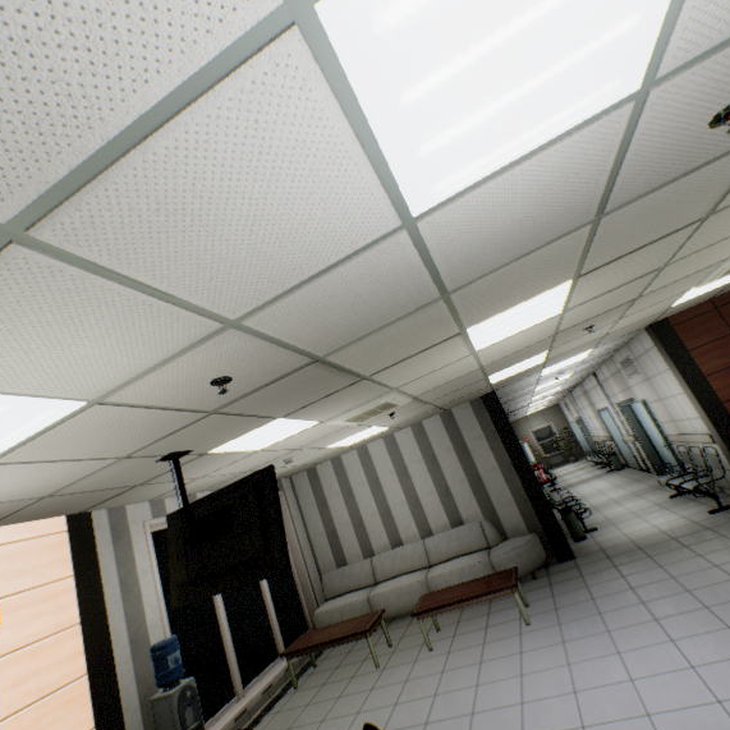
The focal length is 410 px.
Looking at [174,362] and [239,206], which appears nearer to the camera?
[239,206]

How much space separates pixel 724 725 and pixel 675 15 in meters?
4.19

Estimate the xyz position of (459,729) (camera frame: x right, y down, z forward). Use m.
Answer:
(0.89, 3.44, 3.86)

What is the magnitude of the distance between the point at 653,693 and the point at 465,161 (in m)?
4.41

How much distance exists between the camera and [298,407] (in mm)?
4040

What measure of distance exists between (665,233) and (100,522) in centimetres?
670

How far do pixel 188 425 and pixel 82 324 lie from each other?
1.86 m

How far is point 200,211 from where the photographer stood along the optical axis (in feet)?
4.38

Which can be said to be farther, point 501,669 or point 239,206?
point 501,669

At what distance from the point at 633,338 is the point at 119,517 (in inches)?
385

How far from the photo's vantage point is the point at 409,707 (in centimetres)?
455

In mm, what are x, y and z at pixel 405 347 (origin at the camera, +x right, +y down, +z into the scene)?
(348, -151, 3494)

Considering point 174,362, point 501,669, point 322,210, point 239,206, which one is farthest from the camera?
point 501,669

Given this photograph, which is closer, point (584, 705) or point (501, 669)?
point (584, 705)

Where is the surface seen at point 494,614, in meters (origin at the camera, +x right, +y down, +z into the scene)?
(1.96, 3.79, 6.23)

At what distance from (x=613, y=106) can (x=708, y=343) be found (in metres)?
7.54

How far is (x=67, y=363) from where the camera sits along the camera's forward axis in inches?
73.4

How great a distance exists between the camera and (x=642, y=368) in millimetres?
8923

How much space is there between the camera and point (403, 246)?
6.52ft

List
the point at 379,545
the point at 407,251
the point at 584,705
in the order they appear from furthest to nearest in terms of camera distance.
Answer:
the point at 379,545
the point at 584,705
the point at 407,251

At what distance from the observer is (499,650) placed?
200 inches

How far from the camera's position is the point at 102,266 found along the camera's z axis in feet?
4.65

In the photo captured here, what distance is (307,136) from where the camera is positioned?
4.01 ft
